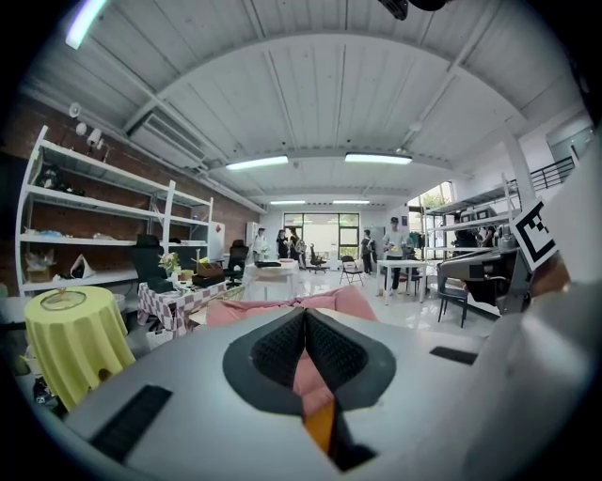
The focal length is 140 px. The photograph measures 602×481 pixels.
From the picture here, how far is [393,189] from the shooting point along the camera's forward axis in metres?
4.120

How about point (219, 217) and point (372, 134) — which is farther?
point (219, 217)

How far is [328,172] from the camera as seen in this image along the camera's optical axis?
344.6cm

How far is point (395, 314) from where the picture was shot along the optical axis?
1882 millimetres

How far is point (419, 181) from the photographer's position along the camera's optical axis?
3.328m

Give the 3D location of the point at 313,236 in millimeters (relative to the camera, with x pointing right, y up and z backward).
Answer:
(344, 107, -4976)

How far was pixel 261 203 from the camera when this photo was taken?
506.6 cm

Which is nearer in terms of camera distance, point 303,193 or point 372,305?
point 372,305

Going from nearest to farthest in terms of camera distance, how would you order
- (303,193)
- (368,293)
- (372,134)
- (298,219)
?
(372,134), (368,293), (303,193), (298,219)

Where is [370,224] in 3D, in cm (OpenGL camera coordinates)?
(237.1, 54.9, -484.5)

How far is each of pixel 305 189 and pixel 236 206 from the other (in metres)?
2.377

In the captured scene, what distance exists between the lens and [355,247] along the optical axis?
15.818 ft

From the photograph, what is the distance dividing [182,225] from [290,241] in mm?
2684

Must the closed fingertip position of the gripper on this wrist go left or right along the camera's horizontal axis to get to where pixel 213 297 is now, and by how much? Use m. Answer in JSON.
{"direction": "left", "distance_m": 0.821}

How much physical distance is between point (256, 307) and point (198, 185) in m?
3.742

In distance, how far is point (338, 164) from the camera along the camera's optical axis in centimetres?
305.2

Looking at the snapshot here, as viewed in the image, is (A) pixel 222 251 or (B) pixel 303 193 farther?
(B) pixel 303 193

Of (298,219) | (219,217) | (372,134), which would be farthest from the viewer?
(298,219)

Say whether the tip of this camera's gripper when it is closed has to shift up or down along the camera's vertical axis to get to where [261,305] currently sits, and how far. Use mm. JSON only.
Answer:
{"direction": "down", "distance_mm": 185}

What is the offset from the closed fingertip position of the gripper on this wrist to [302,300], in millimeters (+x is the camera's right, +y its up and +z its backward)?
(-14, -194, -444)

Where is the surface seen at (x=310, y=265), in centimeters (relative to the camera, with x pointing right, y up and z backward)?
(25.3, -94.2, -509.2)

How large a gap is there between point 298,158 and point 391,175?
8.366ft

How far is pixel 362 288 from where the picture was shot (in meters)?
3.172

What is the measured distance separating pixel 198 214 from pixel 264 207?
2.652 m

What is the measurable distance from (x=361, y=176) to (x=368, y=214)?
5.702 ft

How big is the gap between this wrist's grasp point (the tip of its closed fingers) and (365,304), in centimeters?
57.0

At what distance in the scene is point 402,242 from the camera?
2.688 m
